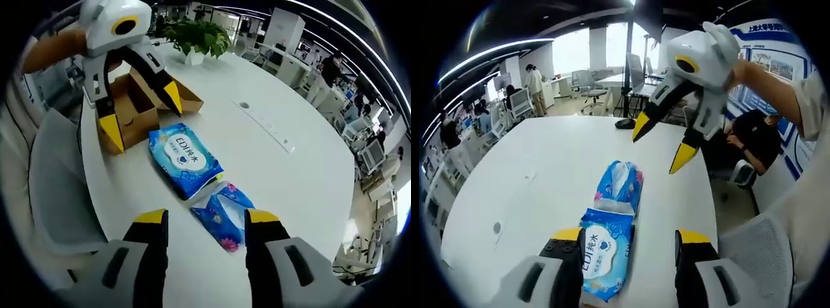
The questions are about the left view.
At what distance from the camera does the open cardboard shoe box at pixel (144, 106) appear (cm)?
36.4 cm.

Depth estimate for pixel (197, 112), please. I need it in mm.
438 mm.

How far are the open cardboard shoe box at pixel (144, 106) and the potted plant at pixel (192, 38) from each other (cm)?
46.6 cm.

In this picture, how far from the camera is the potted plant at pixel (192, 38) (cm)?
50.1 cm.

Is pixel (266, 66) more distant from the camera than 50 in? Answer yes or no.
Yes.

